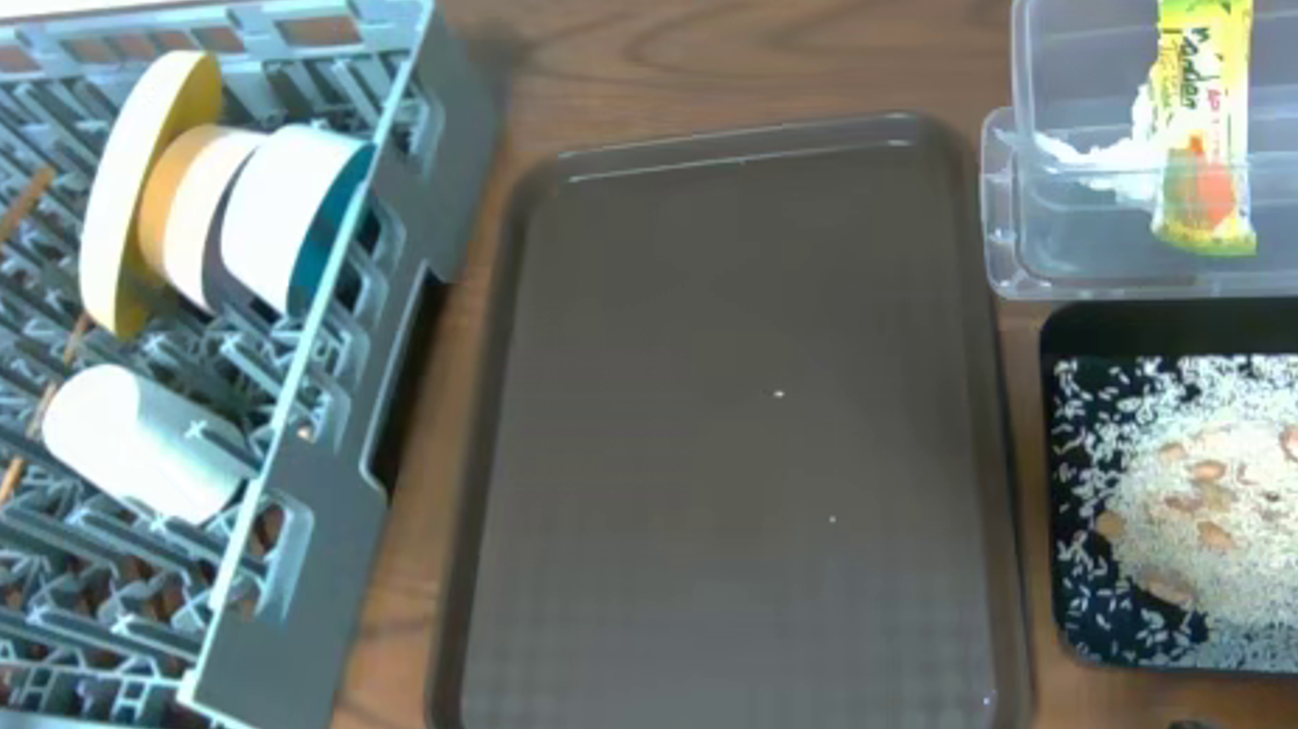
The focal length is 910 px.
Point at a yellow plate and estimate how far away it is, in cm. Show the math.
Position in the image: (172, 102)
Edge pixels: (98, 324), (186, 52)
Apparent span = sqrt((186 - 98)**2 + (324 - 52)**2) = 286 px
True span ~ 16.6 cm
Depth = focal length * true span / apparent span = 910 * 16.6 / 286 = 52.8 cm
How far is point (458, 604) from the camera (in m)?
0.508
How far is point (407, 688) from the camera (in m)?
0.495
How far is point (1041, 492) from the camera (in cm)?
46.4
